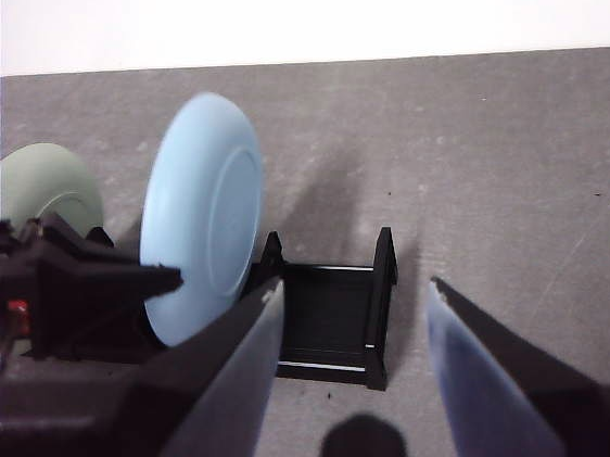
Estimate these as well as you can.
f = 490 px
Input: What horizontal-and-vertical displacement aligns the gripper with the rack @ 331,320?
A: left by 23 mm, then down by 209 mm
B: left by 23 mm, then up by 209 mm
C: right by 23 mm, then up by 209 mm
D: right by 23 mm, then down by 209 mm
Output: A
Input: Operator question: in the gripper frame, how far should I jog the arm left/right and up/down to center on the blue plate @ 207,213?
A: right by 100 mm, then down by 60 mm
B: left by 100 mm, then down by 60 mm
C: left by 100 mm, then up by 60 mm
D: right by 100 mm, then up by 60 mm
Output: B
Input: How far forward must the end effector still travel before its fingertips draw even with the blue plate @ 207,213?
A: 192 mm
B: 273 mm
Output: A
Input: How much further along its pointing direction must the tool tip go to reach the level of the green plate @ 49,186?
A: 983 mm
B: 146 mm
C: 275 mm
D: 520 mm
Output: C
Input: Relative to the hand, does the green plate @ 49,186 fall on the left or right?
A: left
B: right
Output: A
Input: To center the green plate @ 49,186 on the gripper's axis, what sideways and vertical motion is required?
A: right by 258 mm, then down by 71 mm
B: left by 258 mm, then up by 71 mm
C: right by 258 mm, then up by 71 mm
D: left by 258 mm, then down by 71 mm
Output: D
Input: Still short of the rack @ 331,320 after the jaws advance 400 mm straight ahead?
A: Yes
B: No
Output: B
